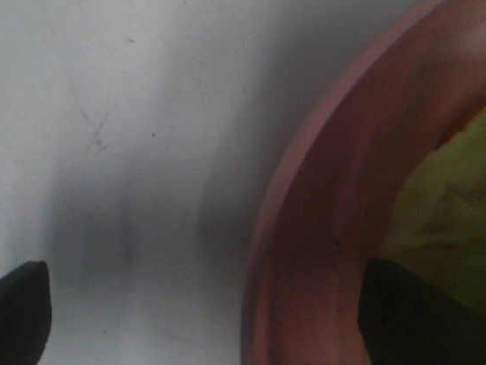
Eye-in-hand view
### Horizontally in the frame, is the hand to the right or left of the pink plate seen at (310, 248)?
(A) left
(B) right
A

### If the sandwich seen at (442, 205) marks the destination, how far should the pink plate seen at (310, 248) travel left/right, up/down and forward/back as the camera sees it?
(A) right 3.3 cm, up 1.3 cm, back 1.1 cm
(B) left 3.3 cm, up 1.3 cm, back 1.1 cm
A

